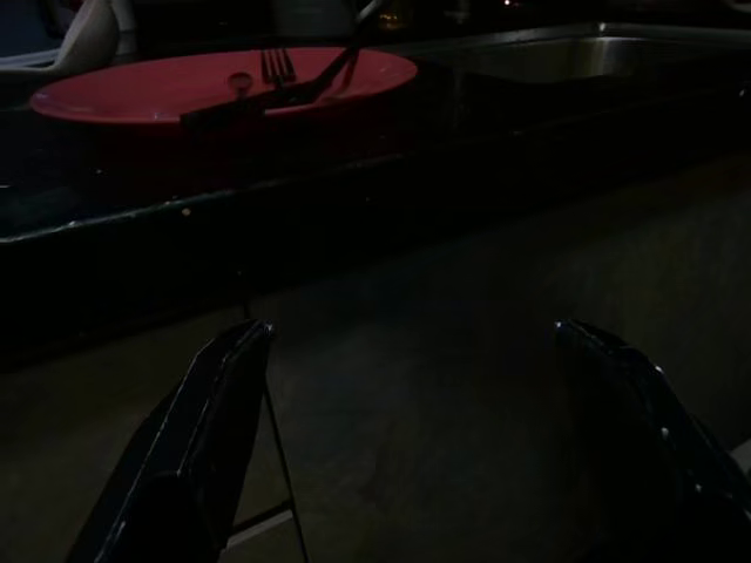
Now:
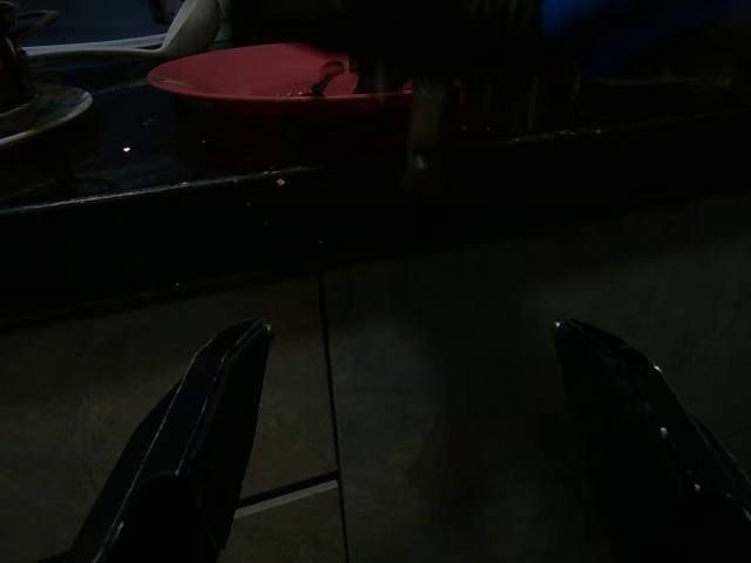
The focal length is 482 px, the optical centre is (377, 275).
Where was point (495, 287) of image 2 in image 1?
[432, 294]
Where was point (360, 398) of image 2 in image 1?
[305, 422]
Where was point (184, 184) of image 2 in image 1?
[73, 222]
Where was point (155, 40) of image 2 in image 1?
[46, 57]
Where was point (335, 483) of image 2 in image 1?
[289, 513]
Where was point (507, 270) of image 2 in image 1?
[442, 275]
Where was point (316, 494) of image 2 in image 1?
[270, 527]
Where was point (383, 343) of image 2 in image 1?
[322, 363]
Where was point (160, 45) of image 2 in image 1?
[52, 62]
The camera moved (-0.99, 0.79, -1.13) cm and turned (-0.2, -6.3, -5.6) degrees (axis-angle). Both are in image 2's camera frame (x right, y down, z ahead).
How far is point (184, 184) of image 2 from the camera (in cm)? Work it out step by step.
Same point in image 1: (73, 222)
Lens distortion: small
Corrected for the turn = (73, 222) rotated by (0.2, 6.3, 5.6) degrees = (148, 198)
Parallax in x = 148 − 184 = -36 px
Pixels from centre = 148 − 377 = -229 px
Depth = (focal length × move right − pixels from centre × move ahead) ÷ parallax = (482 × (-0.99) − (-229) × (-1.13)) ÷ (-36) = (-477.18 − 258.77) ÷ (-36) = -735.95 ÷ (-36) = 20.4 cm
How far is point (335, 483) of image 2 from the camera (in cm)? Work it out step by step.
Same point in image 1: (289, 513)
Lens distortion: small
Corrected for the turn = (289, 513) rotated by (0.2, 6.3, 5.6) degrees = (321, 500)
Parallax in y = 500 − 483 = 17 px
Pixels from centre = 500 − 275 = 225 px
Depth = (focal length × move down − pixels from centre × move ahead) ÷ parallax = (482 × 0.79 − 225 × (-1.13)) ÷ 17 = (380.78 − (-254.25)) ÷ 17 = 635.03 ÷ 17 = 37.4 cm
